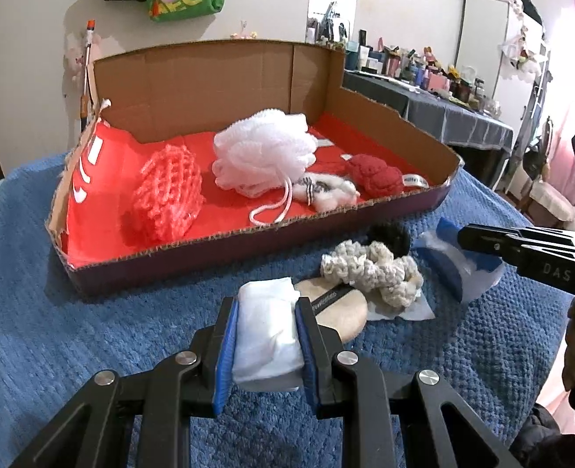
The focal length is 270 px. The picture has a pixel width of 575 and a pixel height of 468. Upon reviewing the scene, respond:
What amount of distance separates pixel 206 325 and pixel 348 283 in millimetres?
95

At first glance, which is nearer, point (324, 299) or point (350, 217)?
point (324, 299)

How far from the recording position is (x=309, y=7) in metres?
1.02

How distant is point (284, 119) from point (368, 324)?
17.8 cm

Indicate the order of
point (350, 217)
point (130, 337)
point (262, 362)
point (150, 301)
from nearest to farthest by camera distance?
point (262, 362)
point (130, 337)
point (150, 301)
point (350, 217)

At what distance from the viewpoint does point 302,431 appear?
111 mm

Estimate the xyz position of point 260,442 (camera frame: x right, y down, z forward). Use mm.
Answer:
(-11, 102, 104)

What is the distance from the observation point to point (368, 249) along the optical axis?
18.7cm

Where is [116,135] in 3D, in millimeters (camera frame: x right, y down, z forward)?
(-215, -127, 278)

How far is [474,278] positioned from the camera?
172 mm

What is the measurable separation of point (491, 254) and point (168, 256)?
0.709ft

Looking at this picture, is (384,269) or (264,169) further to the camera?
(264,169)

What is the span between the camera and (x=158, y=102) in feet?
0.99

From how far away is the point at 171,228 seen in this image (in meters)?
0.17

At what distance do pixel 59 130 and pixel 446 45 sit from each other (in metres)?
2.55

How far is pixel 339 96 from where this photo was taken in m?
0.38

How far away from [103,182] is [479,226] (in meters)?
0.32

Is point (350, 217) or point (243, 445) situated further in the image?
point (350, 217)

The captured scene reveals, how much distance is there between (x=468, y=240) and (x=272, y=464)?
0.627ft

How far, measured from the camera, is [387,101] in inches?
35.96

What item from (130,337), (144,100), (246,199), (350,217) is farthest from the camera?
(144,100)

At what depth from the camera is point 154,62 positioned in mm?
265

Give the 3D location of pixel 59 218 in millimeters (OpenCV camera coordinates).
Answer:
(-136, -10, 120)
